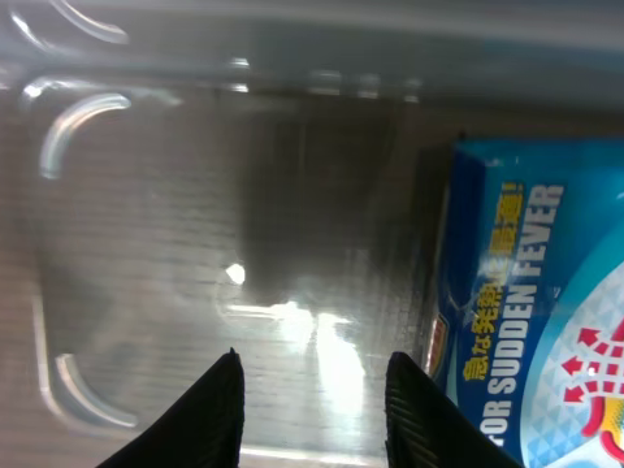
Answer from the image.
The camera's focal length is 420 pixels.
For this image, determine the depth of the spot at (222,193). Round it.

Around 0.11 meters.

For this image, determine the depth of the spot at (358,269). Round it.

Around 0.12 meters.

For this image, determine the depth of the spot at (206,160). Round it.

Around 0.11 meters.

For this image, determine the depth of the spot at (489,29). Round it.

Around 0.10 meters.

For this image, determine the depth of the spot at (226,416). Round it.

Around 0.08 meters.

For this image, determine the depth of the spot at (86,280). Round it.

Around 0.12 meters.

How far does the camera sit from the spot at (160,200)? Round it.

Roughly 0.12 meters.

